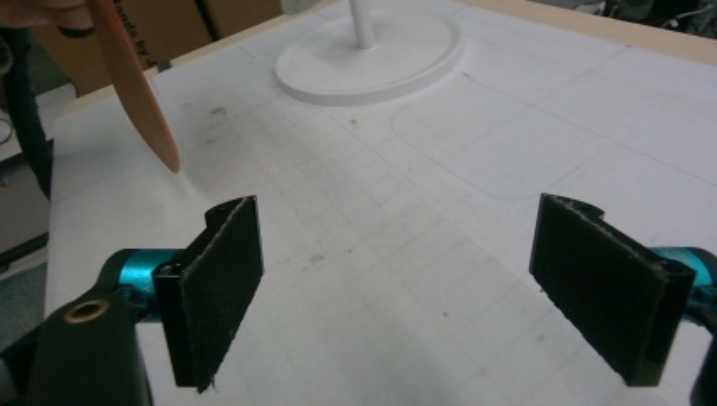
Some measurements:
**What distance separates the spot at pixel (234, 80) from the camera, in meters? Reply in plain English.**
Its depth is about 0.434 m.

**What's the extra depth of the spot at pixel (545, 122) beyond the spot at pixel (469, 241), in meters? Reply in plain English.**
Approximately 0.063 m.

**Which would the camera see as farther away: the spot at pixel (320, 185) or the spot at pixel (361, 293)? Reply in plain English.**
The spot at pixel (320, 185) is deeper.

**How far do you reckon the spot at pixel (320, 185) is from the spot at pixel (234, 80), in meters? Reply in plain English.**
It's about 0.238 m.

**checking depth order, the spot at pixel (658, 127) or the spot at pixel (675, 259) nearer the camera? Reply in plain English.**
The nearer one is the spot at pixel (675, 259).

**how far between the spot at pixel (675, 259) and the spot at pixel (469, 241)
[meters] Reply in plain English.**
Estimated: 0.152 m.

